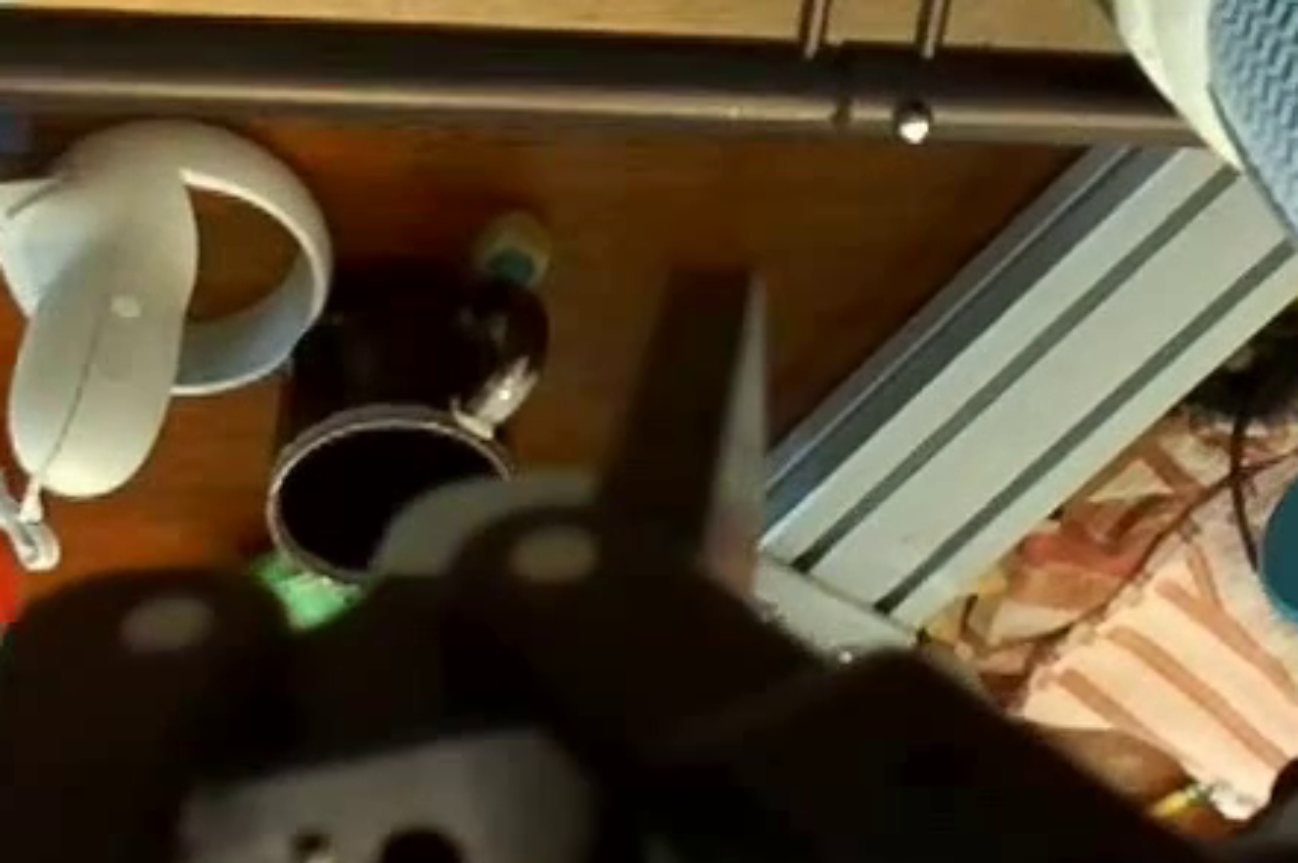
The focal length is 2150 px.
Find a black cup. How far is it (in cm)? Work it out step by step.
Pixel: (418, 359)
Opposite edges: (290, 387), (506, 455)
Span in pixels = √((506 - 290)² + (455 - 387)²) = 226 px
Actual span ≈ 7.2 cm
Distance from the camera = focal length × actual span / span in pixels = 2150 × 7.2 / 226 = 68.5 cm
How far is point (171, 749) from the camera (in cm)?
9.7
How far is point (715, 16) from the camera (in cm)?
67.3
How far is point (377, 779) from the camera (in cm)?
11.1
